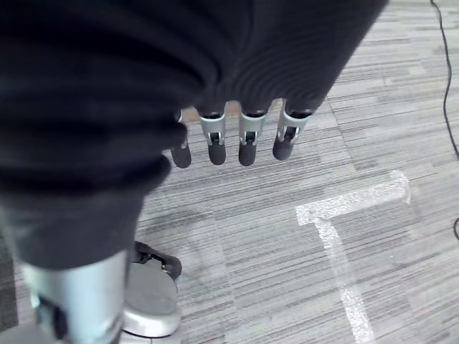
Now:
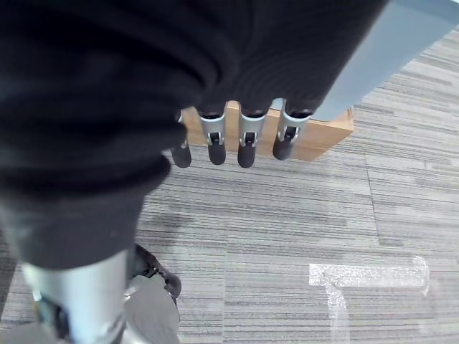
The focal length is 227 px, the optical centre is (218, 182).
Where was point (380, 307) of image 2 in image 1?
[369, 226]
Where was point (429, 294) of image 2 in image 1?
[412, 201]
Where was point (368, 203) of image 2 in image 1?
[337, 135]
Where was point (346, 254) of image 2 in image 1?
[326, 188]
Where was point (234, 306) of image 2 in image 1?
[236, 265]
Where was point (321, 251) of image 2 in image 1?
[303, 192]
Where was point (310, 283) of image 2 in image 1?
[300, 224]
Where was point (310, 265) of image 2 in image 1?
[296, 208]
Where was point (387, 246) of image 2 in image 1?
[364, 169]
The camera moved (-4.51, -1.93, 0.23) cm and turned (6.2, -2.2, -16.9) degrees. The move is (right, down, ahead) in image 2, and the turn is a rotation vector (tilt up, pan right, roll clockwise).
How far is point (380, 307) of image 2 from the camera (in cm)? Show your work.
Same point in image 1: (369, 226)
Lens distortion: small
Corrected for the turn = (369, 226) rotated by (-6.2, 2.2, 16.9) degrees = (363, 300)
Shift in x = 363 − 380 = -17 px
Pixels from centre = 363 − 218 = 145 px
Depth = (focal length × move right − pixels from centre × move ahead) ÷ shift = (227 × (-4.51) − 145 × 0.23) ÷ (-17) = (-1023.77 − 33.35) ÷ (-17) = -1057.12 ÷ (-17) = 62.2 cm
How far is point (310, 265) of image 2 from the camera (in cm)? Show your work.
Same point in image 1: (296, 208)
Lens distortion: small
Corrected for the turn = (296, 208) rotated by (-6.2, 2.2, 16.9) degrees = (293, 257)
Shift in x = 293 − 310 = -17 px
Pixels from centre = 293 − 218 = 75 px
Depth = (focal length × move right − pixels from centre × move ahead) ÷ shift = (227 × (-4.51) − 75 × 0.23) ÷ (-17) = (-1023.77 − 17.25) ÷ (-17) = -1041.02 ÷ (-17) = 61.2 cm
